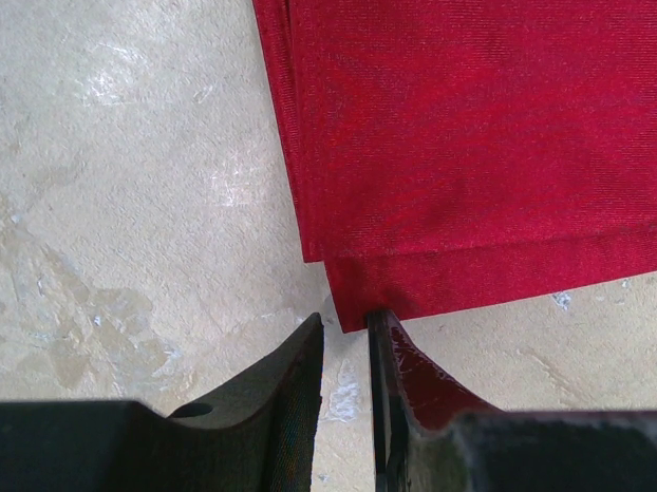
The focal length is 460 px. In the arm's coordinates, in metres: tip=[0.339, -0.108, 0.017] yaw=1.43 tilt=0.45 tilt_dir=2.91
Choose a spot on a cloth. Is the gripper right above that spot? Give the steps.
Cloth: at (548, 138)
Going straight down, the gripper lands at: (352, 316)
Gap right in the picture ≈ 0.057 m
Gap up in the picture ≈ 0.058 m
Picture right, in the arm's axes = (cos(yaw), sin(yaw)) = (cos(1.43), sin(1.43)) = (0.140, 0.990)
Picture up, in the arm's axes = (-sin(yaw), cos(yaw)) = (-0.990, 0.140)
Move = gap right × picture right + gap up × picture up = 0.057 × (0.140, 0.990) + 0.058 × (-0.990, 0.140) = (-0.049, 0.065) m
Target = tip + move = (0.339, -0.108) + (-0.049, 0.065) = (0.290, -0.043) m
Length of the move = √((-0.049)² + 0.065²) = 0.081 m
Lined up (within 0.02 m)? 0.081 ≥ 0.02, so no
